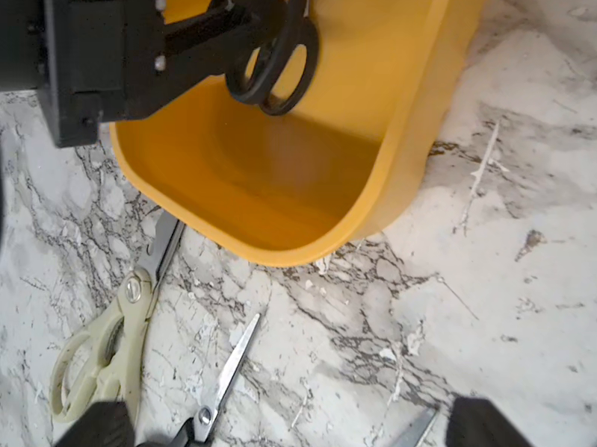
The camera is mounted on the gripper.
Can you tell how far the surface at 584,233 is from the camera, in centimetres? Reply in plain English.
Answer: In this image, the depth of the surface at 584,233 is roughly 19.4 centimetres.
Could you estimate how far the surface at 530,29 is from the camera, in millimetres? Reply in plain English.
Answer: The surface at 530,29 has a depth from the camera of 204 millimetres.
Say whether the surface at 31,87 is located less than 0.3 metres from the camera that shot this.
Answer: Yes.
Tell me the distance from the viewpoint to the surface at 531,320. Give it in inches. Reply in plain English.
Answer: The surface at 531,320 is at a depth of 8.0 inches.
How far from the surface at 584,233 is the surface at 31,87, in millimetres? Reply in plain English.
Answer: Straight-line distance, the surface at 31,87 to the surface at 584,233: 199 millimetres.
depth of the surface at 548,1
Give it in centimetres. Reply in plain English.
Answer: Relative to the camera, the surface at 548,1 sits at a depth of 20.1 centimetres.
